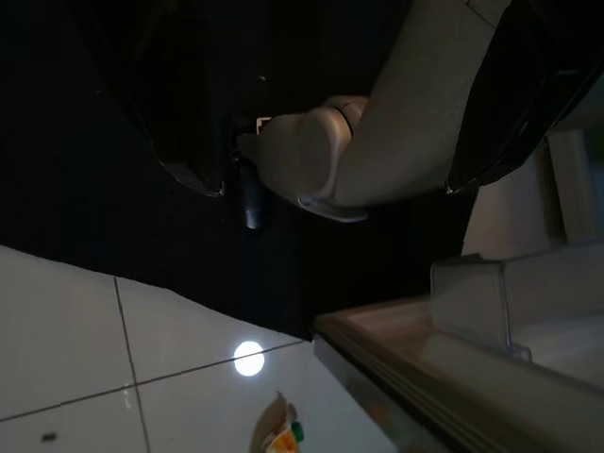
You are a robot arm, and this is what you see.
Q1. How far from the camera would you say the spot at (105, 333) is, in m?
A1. About 0.595 metres

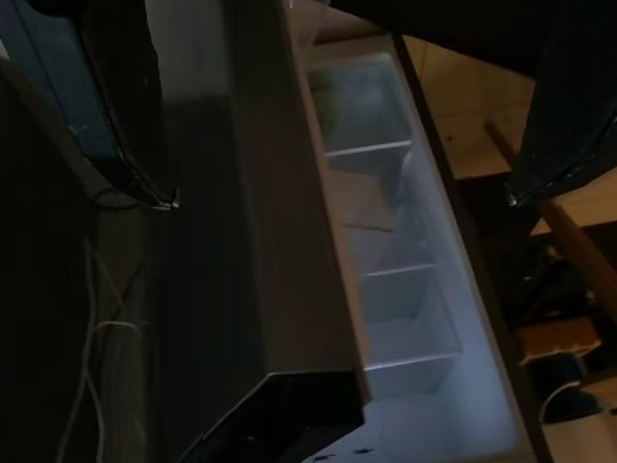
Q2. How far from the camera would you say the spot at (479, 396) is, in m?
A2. About 0.871 metres

